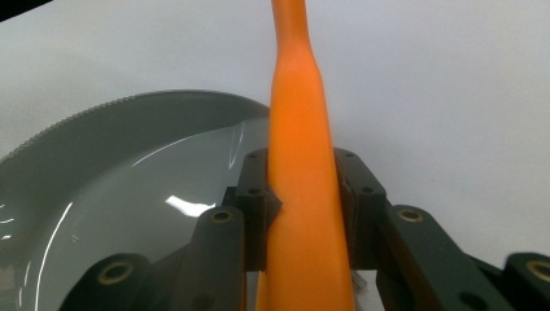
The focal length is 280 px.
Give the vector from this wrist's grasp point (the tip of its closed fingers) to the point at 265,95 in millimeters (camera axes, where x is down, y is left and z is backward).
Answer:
(-51, 16, -100)

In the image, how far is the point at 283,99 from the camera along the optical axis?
121 millimetres

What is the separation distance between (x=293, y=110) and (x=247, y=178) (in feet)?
0.129

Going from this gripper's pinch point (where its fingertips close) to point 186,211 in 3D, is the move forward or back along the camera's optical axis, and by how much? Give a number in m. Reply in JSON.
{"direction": "forward", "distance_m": 0.041}

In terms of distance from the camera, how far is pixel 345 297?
68mm

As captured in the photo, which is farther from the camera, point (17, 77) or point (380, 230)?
point (17, 77)

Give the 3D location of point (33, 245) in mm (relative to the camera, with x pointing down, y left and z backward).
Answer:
(42, 112, -130)

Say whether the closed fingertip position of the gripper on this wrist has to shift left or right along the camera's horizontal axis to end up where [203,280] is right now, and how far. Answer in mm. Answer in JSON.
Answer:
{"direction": "left", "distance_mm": 22}

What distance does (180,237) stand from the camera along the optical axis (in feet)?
0.453

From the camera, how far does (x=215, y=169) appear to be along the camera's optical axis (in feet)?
0.564

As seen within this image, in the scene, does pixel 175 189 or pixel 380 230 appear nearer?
pixel 380 230

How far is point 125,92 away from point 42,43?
5.71 inches

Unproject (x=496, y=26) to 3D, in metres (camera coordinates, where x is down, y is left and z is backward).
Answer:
(-0.113, -0.195, -0.246)

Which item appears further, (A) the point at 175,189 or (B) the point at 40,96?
(B) the point at 40,96

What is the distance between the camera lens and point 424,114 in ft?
0.621

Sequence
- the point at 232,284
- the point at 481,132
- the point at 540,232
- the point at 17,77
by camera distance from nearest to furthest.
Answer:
1. the point at 232,284
2. the point at 540,232
3. the point at 481,132
4. the point at 17,77

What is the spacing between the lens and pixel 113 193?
0.163 meters

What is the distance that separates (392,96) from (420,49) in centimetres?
6.7

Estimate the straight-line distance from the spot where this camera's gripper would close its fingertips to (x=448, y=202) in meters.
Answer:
0.094

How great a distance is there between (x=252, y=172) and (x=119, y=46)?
25.5cm

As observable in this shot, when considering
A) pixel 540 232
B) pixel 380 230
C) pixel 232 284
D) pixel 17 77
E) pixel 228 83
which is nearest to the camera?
pixel 232 284

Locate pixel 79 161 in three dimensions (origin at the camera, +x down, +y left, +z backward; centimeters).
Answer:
(0.4, 11.3, -16.3)

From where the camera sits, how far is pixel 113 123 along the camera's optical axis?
171mm

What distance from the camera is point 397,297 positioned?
6.3 cm

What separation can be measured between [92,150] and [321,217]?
5.93 inches

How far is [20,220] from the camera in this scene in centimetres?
13.0

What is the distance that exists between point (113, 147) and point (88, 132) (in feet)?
0.050
